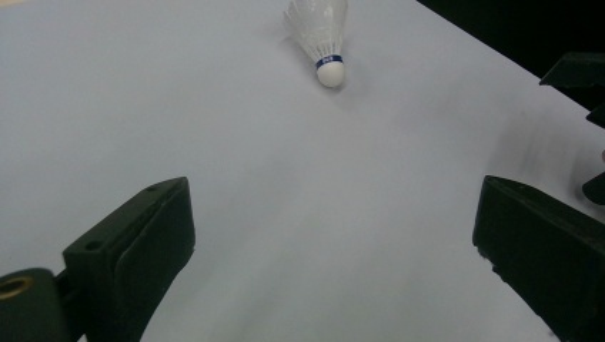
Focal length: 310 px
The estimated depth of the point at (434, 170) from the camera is 0.269 m.
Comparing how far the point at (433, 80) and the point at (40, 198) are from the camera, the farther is the point at (433, 80).
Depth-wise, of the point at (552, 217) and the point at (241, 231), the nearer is the point at (552, 217).
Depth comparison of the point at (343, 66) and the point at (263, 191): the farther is the point at (343, 66).
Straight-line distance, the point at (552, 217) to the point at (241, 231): 0.171 m.
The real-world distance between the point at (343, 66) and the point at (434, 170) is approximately 0.122 m.
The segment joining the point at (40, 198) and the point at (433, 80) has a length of 0.351 m.
